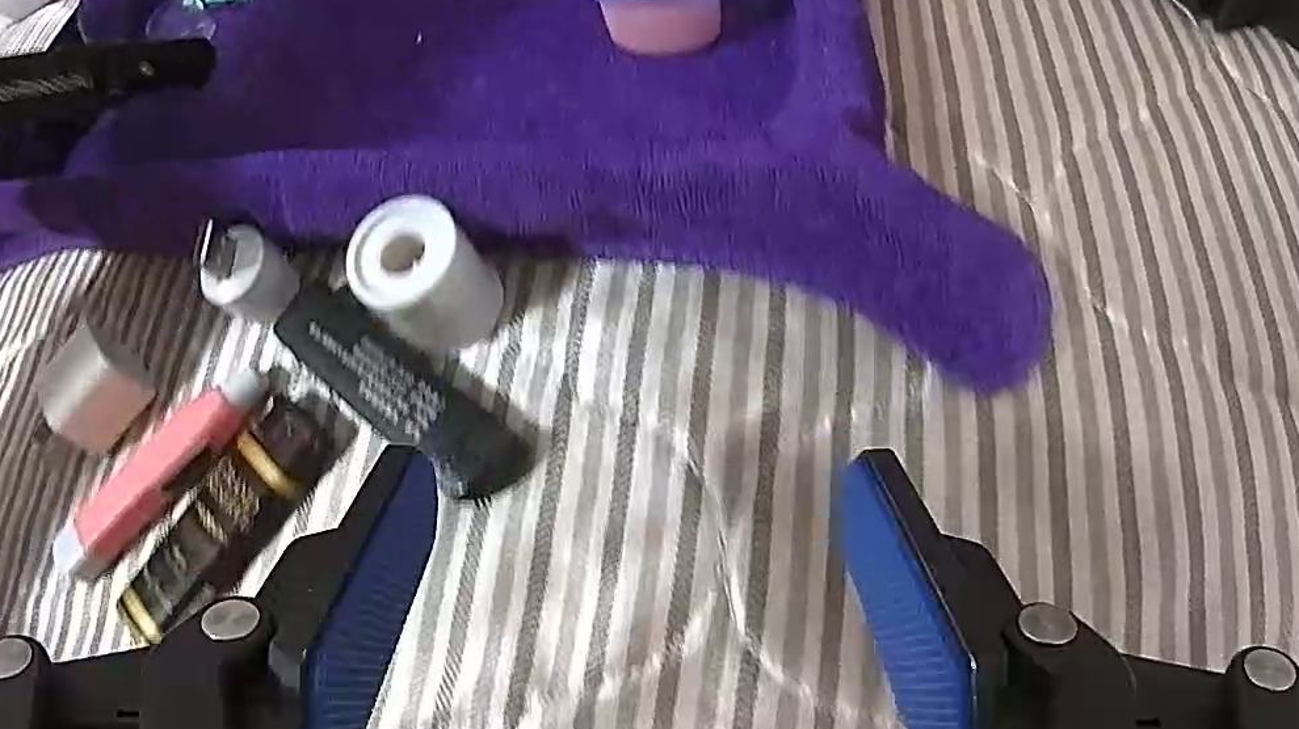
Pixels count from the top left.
Does the width of the white tape roll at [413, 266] exceed 0.54 inches? True or false? true
Hey, in this wrist-cam shot, is the purple towel at [421, 41] down or up from the white tape roll? up
